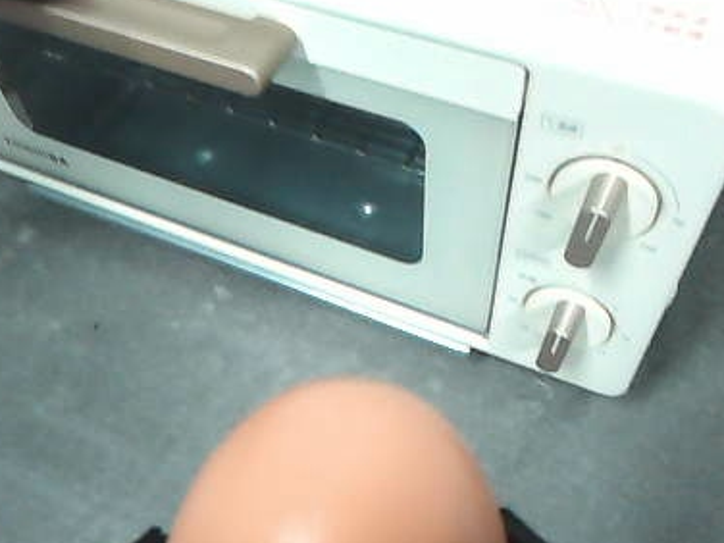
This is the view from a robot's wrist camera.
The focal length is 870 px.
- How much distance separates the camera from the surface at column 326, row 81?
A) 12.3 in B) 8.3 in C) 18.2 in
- A
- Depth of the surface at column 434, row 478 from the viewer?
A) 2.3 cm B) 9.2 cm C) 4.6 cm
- B
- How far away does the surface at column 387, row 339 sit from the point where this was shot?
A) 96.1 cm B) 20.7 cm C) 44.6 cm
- C
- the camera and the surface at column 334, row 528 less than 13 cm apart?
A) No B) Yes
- B
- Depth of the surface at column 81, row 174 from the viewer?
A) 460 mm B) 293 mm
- A
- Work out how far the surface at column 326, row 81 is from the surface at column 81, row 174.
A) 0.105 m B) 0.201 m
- B
